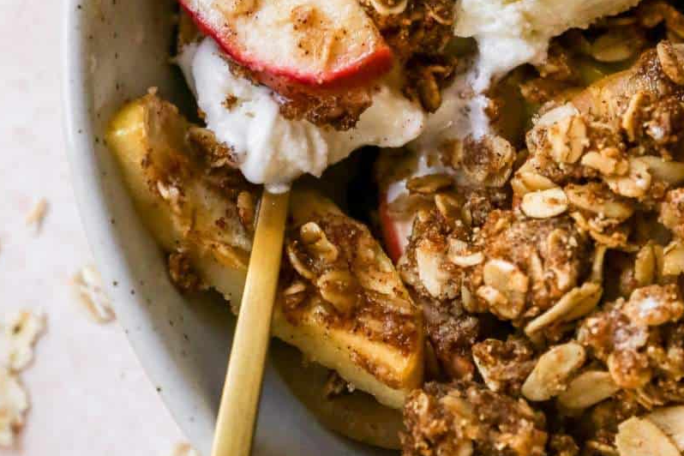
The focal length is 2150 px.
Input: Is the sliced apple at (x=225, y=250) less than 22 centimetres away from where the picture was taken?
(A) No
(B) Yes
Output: (A)
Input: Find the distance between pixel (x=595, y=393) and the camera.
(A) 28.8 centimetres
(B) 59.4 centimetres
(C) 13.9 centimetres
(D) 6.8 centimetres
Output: (A)
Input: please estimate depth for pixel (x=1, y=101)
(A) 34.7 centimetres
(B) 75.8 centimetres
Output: (A)
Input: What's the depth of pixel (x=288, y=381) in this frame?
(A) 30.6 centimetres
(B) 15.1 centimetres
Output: (A)
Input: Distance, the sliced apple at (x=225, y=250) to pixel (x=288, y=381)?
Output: 2.4 centimetres
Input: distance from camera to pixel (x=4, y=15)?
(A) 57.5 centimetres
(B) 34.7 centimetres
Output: (B)
